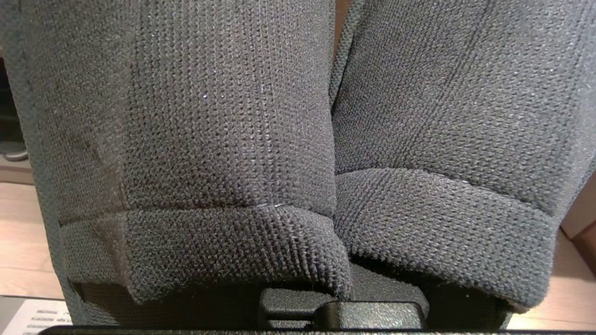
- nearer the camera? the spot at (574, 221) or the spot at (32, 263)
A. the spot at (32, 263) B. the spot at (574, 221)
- A
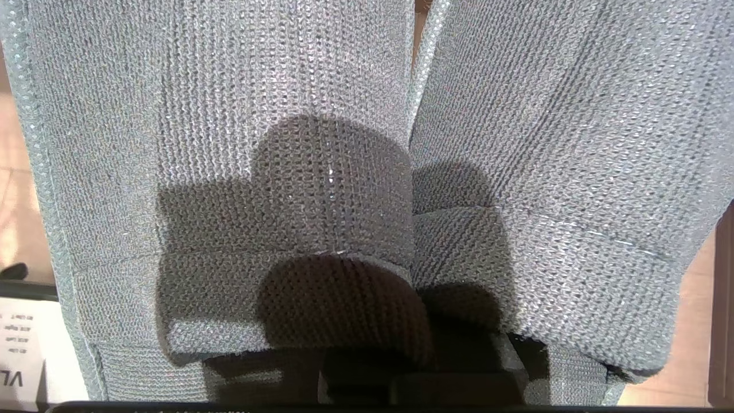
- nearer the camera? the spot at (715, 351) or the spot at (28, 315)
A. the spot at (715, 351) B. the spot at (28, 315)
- B
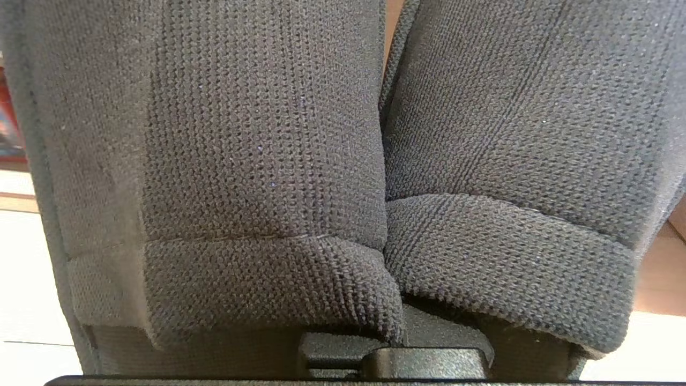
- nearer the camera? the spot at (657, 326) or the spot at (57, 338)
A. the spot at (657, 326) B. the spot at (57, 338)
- B
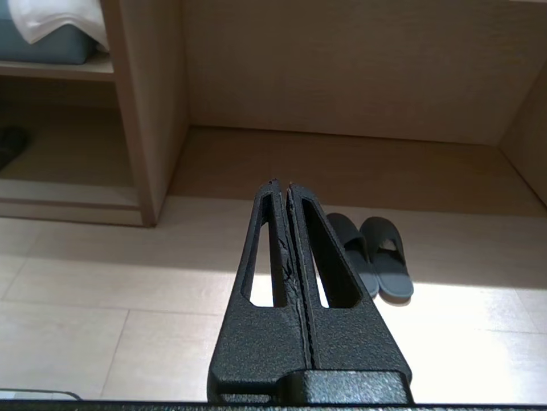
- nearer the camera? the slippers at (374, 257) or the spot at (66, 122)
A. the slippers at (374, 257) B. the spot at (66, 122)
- A
